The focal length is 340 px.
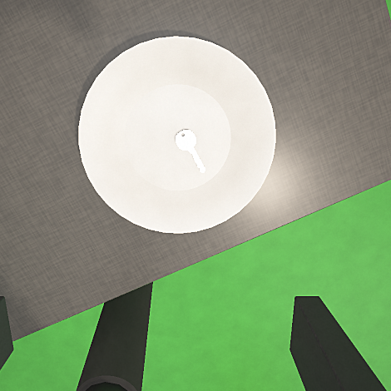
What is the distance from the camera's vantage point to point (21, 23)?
1.104ft

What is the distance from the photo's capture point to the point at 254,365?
1.324 m

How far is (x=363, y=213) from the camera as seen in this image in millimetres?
1155

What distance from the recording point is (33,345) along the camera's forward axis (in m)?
1.237

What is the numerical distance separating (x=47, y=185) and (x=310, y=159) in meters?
0.308

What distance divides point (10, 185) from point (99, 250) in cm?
12.8

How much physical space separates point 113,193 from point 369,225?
41.18 inches

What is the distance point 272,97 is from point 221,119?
0.062 m

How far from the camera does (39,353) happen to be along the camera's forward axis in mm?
1250

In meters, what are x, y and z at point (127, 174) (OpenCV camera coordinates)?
(-0.077, -0.023, 0.384)

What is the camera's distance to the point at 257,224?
16.59 inches

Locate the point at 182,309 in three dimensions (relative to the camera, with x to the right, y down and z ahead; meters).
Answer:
(-0.047, 0.408, 1.229)

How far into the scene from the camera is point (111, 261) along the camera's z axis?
16.74 inches

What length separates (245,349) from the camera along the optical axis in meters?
1.299

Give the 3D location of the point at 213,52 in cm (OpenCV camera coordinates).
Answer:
(1.8, -14.3, 33.7)

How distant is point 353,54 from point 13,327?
1.735 feet

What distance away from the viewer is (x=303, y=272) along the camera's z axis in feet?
3.973

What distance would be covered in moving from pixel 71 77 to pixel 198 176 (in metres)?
0.176
